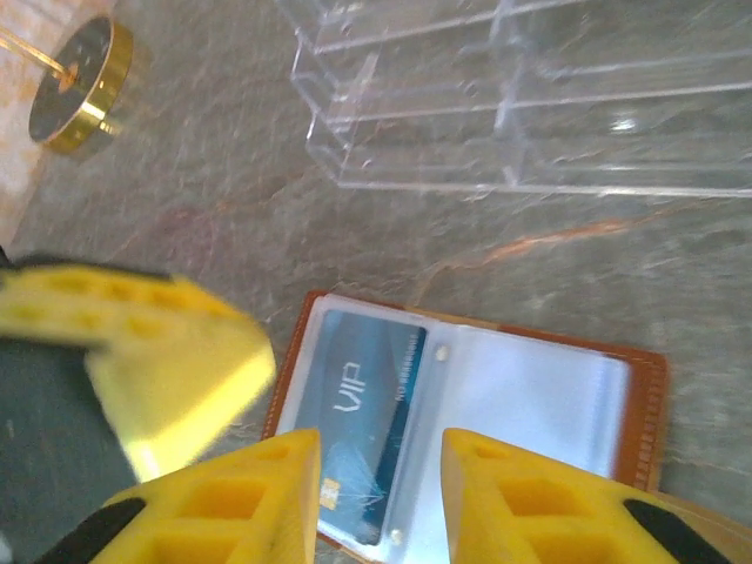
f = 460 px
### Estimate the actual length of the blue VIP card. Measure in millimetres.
86

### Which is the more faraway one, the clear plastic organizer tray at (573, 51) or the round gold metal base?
round gold metal base

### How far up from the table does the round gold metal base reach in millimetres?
21

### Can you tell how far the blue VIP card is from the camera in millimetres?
196

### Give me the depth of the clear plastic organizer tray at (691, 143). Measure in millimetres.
165

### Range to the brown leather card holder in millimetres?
144

